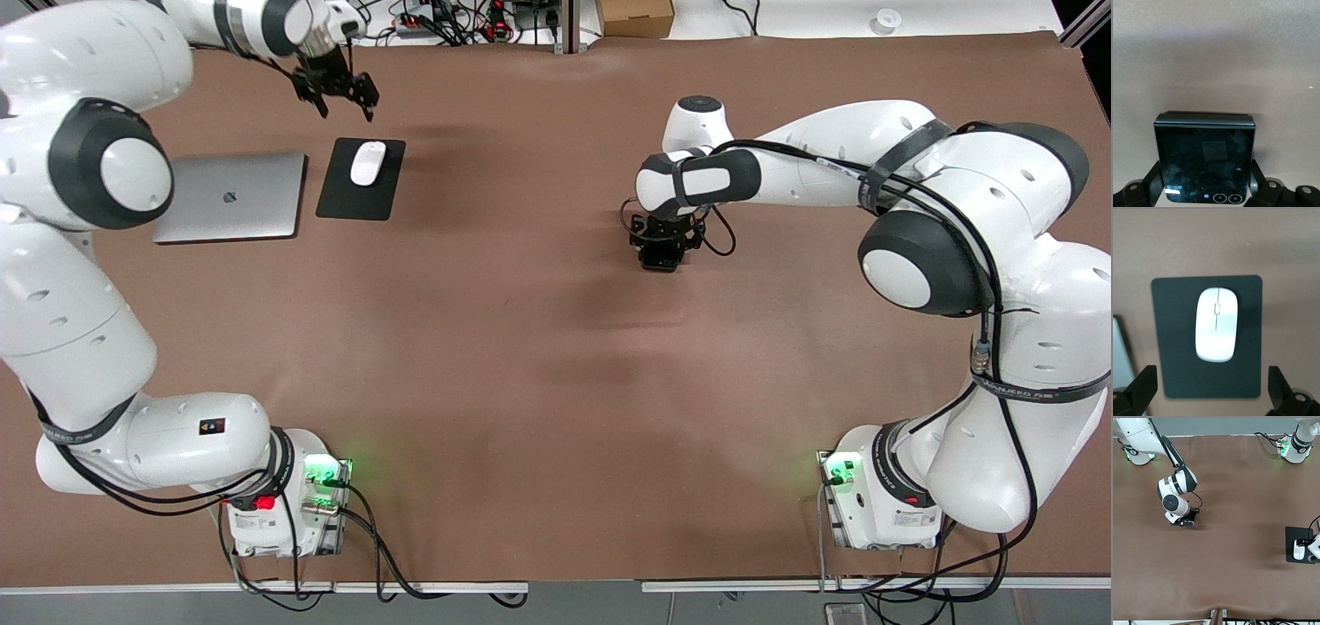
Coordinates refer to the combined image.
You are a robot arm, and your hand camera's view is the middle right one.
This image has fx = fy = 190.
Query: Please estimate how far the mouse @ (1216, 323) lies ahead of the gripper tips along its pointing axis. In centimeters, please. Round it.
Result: 11
